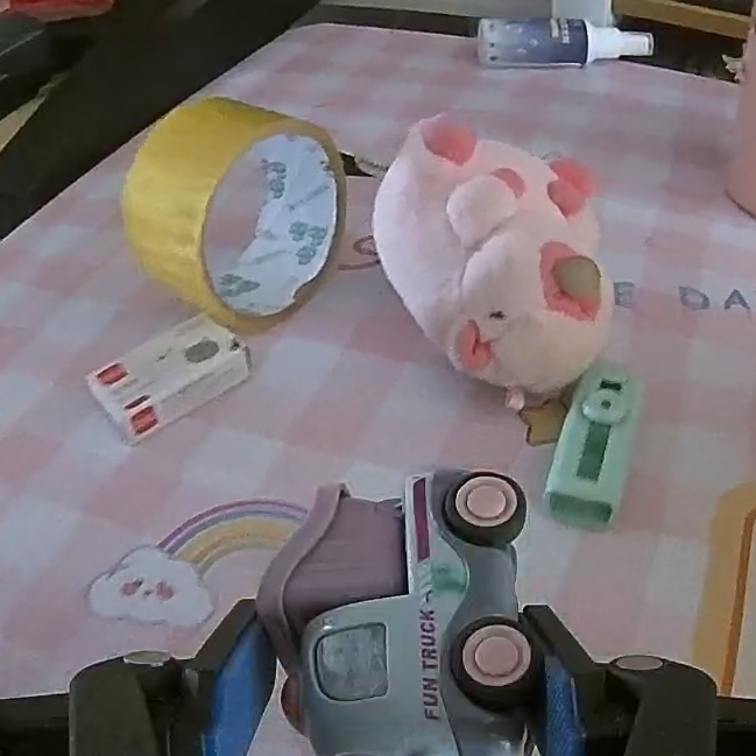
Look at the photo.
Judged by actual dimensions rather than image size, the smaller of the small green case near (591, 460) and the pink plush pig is the small green case.
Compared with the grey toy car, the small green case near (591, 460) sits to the right in the photo.
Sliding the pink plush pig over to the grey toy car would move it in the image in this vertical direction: down.
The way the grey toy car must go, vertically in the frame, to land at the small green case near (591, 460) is up.
